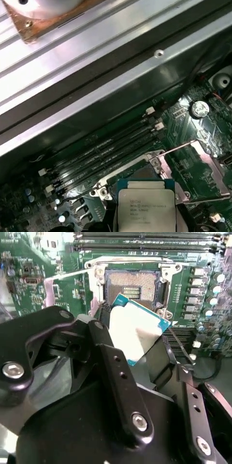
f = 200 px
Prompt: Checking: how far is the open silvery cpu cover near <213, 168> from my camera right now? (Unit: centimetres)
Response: About 18.0 centimeters

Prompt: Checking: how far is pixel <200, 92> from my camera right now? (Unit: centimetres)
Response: About 24.4 centimeters

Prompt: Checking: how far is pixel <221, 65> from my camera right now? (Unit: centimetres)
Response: About 26.0 centimeters

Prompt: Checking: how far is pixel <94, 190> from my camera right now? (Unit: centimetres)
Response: About 23.7 centimeters

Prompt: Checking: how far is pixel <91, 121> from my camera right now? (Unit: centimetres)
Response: About 20.5 centimeters

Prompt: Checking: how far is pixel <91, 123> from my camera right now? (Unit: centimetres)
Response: About 20.9 centimeters

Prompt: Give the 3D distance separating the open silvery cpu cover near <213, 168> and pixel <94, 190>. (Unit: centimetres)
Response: About 13.5 centimeters

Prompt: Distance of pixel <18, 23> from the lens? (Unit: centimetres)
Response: About 29.1 centimeters

